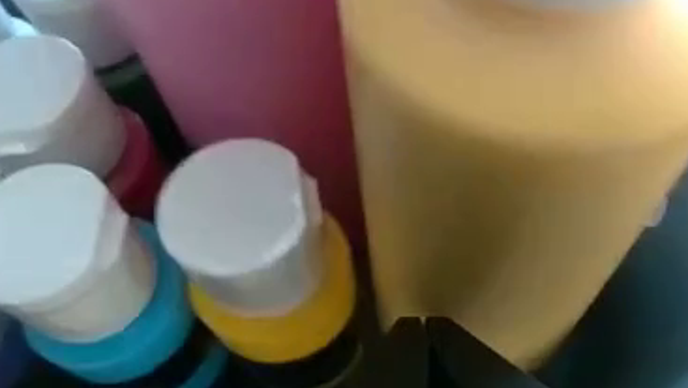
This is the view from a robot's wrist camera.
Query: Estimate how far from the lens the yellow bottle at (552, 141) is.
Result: 6.2 cm.
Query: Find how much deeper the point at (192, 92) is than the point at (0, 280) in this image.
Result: That's about 3.0 cm.
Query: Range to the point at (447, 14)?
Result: Approximately 6.7 cm.
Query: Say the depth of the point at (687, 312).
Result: The camera is 11.5 cm from the point at (687, 312).
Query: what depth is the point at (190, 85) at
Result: 12.8 cm.
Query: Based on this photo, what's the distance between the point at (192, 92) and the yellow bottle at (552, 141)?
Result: It's about 8.8 cm.
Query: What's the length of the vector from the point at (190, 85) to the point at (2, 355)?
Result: I get 6.6 cm.
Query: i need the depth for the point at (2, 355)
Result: It's roughly 12.1 cm from the lens.
